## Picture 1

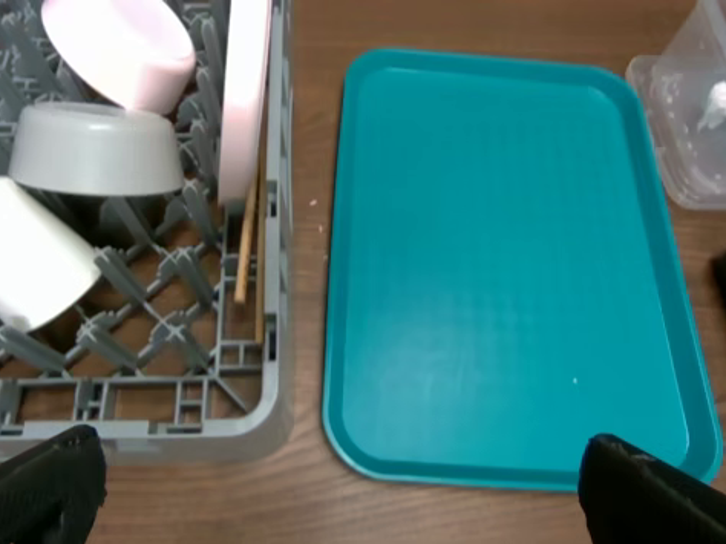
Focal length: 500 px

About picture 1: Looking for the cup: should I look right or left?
left

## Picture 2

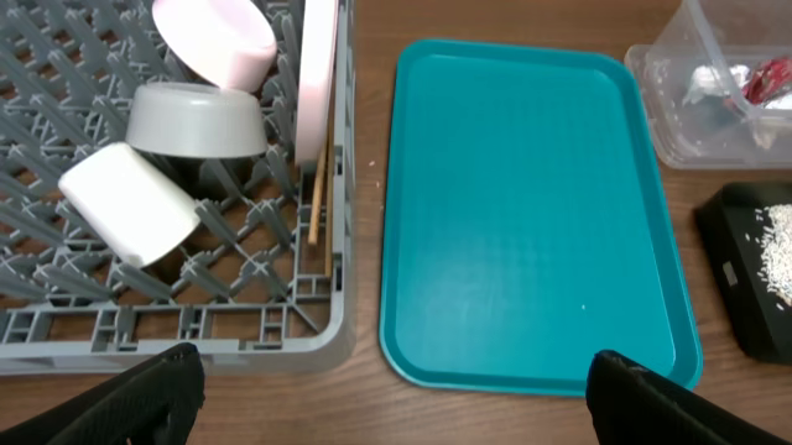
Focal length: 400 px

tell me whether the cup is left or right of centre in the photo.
left

